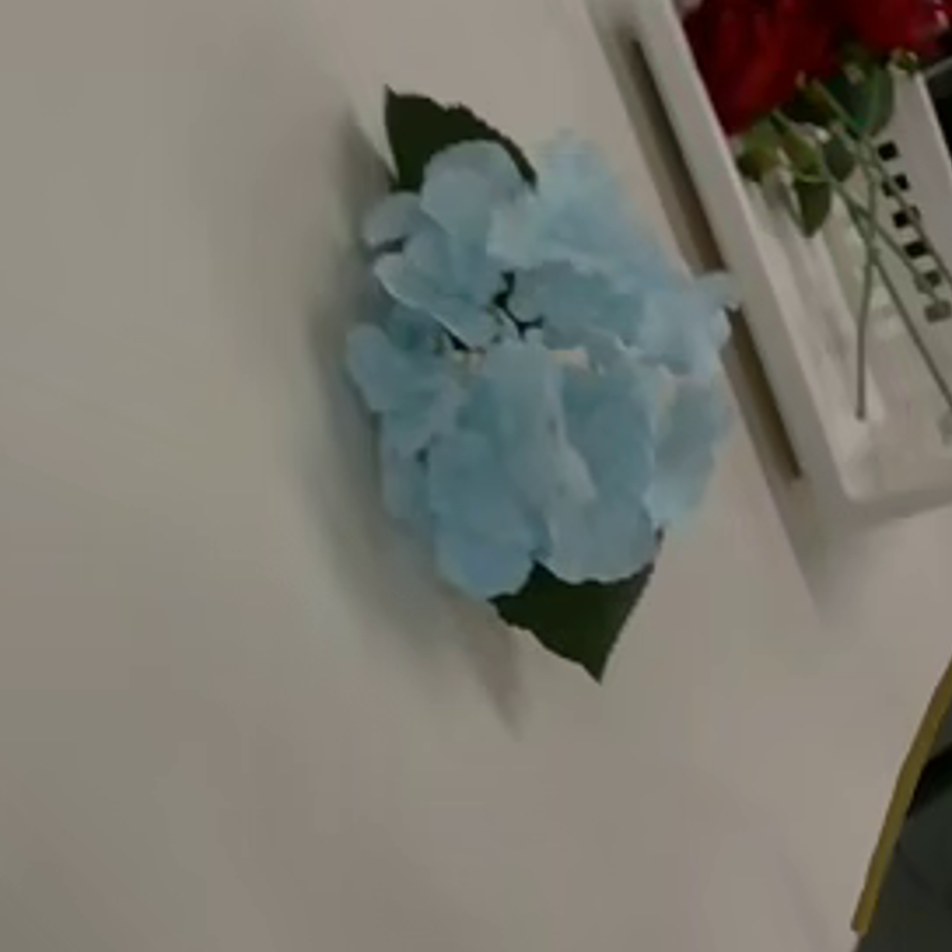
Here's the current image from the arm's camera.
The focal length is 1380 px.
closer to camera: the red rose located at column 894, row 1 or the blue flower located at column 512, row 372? blue flower
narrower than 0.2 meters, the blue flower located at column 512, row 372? Yes.
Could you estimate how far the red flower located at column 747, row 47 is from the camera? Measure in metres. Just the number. 0.791
